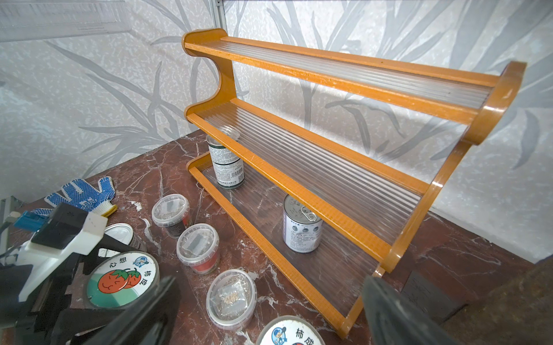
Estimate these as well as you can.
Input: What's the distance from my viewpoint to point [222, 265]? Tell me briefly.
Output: 36.9 centimeters.
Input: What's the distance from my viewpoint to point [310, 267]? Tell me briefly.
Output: 35.7 centimeters.
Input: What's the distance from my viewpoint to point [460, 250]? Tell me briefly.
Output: 36.9 centimeters.
